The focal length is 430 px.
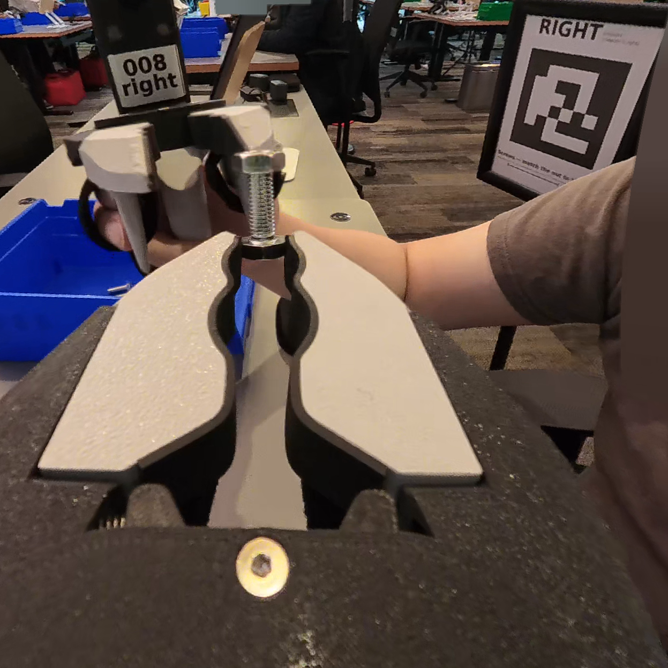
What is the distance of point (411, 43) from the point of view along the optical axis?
13.227ft

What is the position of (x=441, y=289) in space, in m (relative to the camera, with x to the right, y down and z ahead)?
(0.098, -0.047, 0.427)

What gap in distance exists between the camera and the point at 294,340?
0.464 m

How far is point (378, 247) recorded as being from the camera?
42.8 centimetres

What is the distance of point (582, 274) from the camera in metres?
0.363

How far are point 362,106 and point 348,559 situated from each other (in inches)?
95.08

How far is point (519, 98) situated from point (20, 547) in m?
0.863

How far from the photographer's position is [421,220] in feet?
7.455

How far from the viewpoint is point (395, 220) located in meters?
2.272

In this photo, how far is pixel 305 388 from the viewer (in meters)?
0.079

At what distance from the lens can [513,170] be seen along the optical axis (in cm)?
79.5

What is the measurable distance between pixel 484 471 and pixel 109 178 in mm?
131

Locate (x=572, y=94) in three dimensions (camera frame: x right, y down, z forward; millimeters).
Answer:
(352, -364, 655)

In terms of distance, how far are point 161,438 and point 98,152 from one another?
0.387ft

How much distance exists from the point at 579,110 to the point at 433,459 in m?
0.770

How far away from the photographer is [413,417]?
7.8 cm

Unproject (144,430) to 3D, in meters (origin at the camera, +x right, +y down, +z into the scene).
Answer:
(-0.030, 0.015, 0.068)
